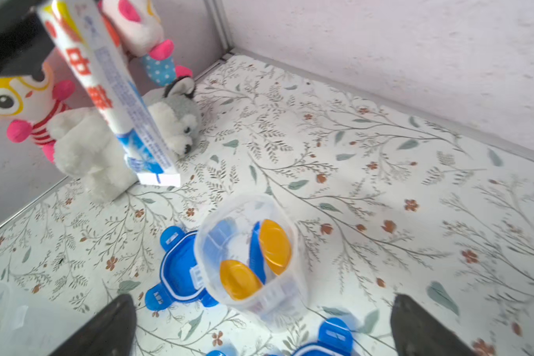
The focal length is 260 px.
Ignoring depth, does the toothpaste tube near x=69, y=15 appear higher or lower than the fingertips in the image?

higher

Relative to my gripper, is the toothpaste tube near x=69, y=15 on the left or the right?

left

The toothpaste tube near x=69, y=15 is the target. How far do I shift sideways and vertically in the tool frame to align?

74 mm left, then 90 mm up

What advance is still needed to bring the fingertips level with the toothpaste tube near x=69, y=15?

~48 mm

